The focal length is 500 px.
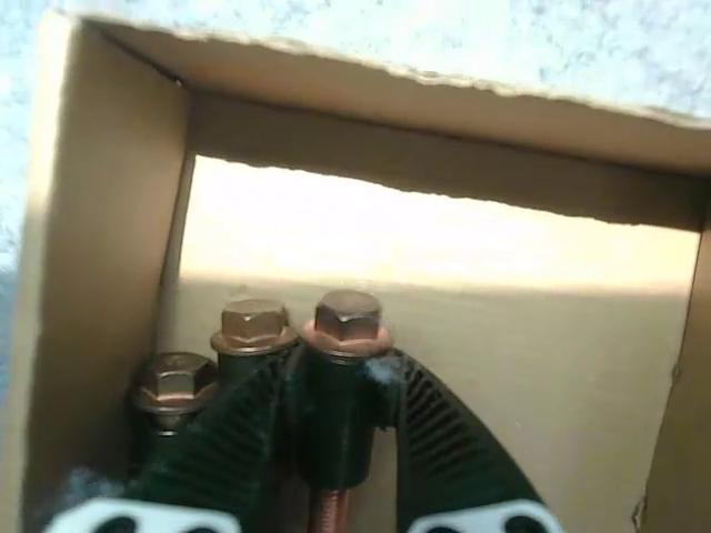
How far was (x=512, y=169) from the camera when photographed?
133mm

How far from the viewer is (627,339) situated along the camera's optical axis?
0.140m

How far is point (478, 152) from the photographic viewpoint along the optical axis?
5.22 inches

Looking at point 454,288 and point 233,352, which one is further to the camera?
point 454,288

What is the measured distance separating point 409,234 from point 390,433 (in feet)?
0.180

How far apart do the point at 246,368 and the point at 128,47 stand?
69 mm

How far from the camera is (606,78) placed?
133 millimetres

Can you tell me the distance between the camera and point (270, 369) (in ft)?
0.358

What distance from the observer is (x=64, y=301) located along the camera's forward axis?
0.085 m

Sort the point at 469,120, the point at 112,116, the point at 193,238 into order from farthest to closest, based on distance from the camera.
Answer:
the point at 193,238 > the point at 469,120 > the point at 112,116

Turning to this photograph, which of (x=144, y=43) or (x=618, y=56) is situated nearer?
(x=144, y=43)

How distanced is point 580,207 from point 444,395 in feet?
0.219

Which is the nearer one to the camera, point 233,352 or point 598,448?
point 233,352

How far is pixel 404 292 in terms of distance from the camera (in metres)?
0.136

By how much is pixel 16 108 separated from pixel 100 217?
0.211 ft

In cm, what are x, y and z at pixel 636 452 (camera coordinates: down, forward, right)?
(5.3, 14.4, 7.7)

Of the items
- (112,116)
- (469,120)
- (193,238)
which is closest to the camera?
(112,116)

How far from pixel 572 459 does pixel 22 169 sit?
168mm

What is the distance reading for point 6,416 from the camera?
81 millimetres

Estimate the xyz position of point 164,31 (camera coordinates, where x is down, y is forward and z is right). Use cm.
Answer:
(-3.8, 8.1, -3.3)

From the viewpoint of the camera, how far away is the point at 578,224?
136 mm

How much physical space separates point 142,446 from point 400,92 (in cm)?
9.9

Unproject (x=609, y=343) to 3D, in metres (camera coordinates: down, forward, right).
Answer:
(0.021, 0.140, 0.067)
